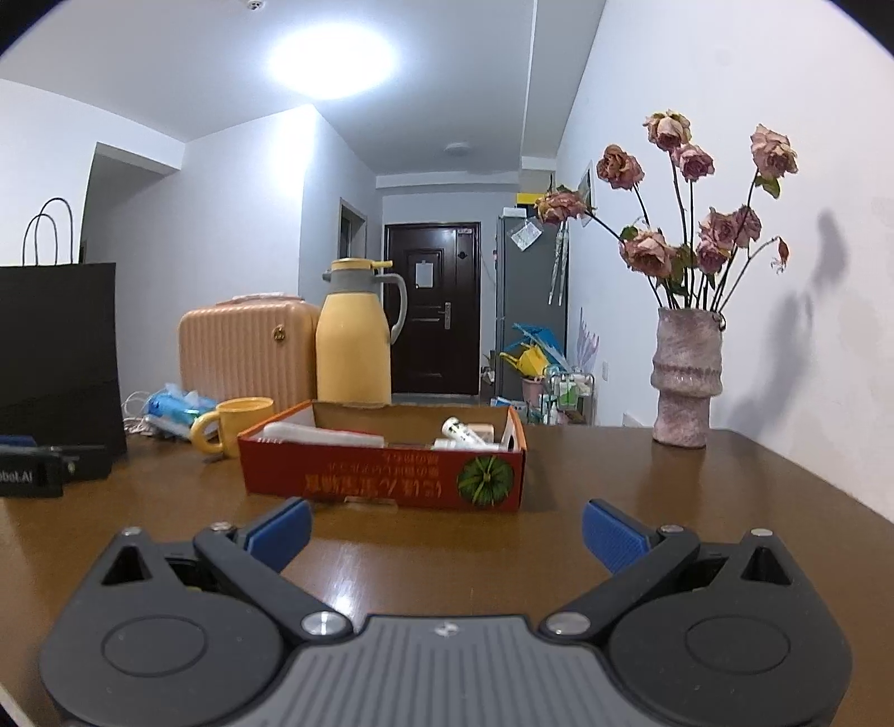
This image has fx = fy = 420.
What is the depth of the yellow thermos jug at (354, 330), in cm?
75.7
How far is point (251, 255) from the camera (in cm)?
278.5
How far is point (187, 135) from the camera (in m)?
2.565
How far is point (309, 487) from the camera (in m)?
0.440
